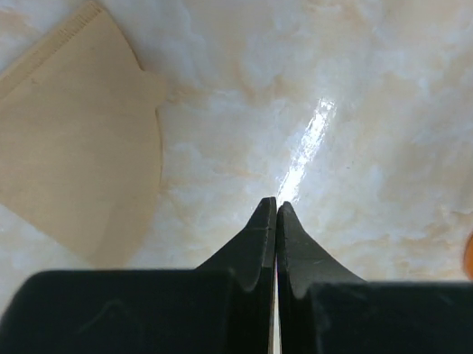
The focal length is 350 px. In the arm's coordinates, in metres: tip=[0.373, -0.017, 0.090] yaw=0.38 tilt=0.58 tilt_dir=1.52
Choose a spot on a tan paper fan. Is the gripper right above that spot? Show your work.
Tan paper fan: at (71, 156)
Where the gripper would land: (245, 157)
Gap right in the image: about -0.096 m
Gap up in the image: about 0.010 m
Image right, in the arm's axes = (cos(yaw), sin(yaw)) = (cos(0.38), sin(0.38)) = (0.929, 0.371)
Image up, in the arm's axes = (-sin(yaw), cos(yaw)) = (-0.371, 0.929)
Move = gap right * image right + gap up * image up = -0.096 * (0.929, 0.371) + 0.010 * (-0.371, 0.929) = (-0.093, -0.026) m
New position = tip + move = (0.373, -0.017) + (-0.093, -0.026) = (0.280, -0.043) m
Length of the move = sqrt((-0.093)^2 + (-0.026)^2) = 0.097 m
Lined up (within 0.02 m)? 0.097 >= 0.02, so no
